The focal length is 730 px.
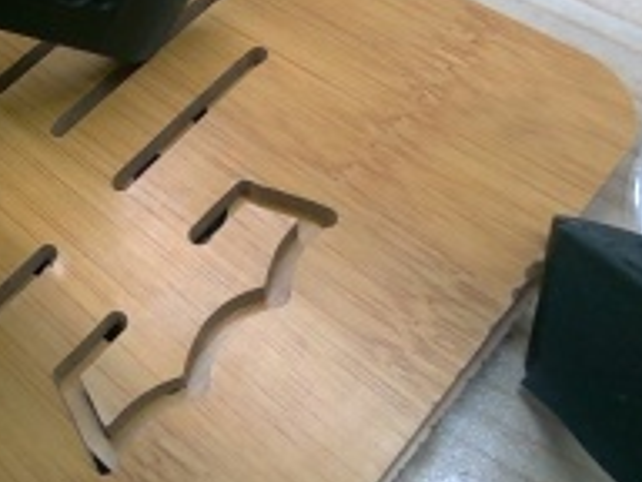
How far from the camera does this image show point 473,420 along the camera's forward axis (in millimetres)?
107

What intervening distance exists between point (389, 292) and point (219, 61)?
0.049m

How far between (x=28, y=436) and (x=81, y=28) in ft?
0.187

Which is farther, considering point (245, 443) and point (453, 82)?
point (453, 82)

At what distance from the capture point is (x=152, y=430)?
8.2cm

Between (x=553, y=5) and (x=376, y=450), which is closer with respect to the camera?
(x=376, y=450)

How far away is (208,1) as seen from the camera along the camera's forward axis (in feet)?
0.414

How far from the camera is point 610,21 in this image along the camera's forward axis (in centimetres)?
14.2

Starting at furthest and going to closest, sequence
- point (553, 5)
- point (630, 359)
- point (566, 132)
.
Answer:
point (553, 5) > point (566, 132) > point (630, 359)

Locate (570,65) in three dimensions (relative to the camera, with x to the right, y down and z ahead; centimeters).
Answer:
(3.3, -2.4, 10.8)

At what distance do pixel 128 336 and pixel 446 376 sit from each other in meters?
0.037

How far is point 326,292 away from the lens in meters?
0.090

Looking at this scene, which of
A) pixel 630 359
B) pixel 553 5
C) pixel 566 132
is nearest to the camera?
pixel 630 359

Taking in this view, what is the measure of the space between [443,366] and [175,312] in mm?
31

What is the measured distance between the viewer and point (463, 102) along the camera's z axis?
108mm

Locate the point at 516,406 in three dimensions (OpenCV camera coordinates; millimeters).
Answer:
(26, 23, 109)

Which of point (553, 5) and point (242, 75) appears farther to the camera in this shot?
point (553, 5)

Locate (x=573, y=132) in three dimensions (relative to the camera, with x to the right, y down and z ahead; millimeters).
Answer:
(32, -15, 103)

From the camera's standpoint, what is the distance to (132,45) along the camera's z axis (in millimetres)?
108

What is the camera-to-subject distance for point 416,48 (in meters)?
0.120

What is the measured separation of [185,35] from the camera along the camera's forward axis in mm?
119

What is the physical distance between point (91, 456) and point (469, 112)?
67 millimetres
